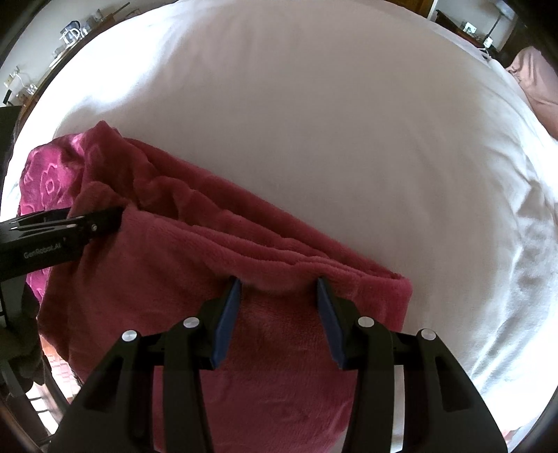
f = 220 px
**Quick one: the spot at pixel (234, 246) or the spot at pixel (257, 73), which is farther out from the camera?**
The spot at pixel (257, 73) is farther.

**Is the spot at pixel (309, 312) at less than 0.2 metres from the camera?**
Yes

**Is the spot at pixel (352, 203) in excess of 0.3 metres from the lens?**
No

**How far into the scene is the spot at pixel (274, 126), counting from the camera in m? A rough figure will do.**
0.16 metres, roughly.

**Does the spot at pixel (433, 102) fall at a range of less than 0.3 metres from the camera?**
Yes

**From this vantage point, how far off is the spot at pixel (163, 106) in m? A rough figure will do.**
Approximately 0.18 metres.

